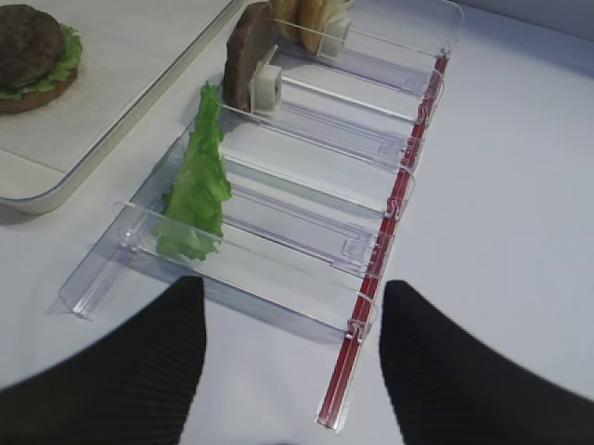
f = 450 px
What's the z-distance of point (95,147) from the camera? 35.9 centimeters
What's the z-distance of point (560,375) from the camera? 29.7 centimeters
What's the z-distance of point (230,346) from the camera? 28.6 centimeters
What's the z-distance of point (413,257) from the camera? 33.9 centimeters
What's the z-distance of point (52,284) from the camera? 29.8 centimeters
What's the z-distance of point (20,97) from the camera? 36.5 centimeters
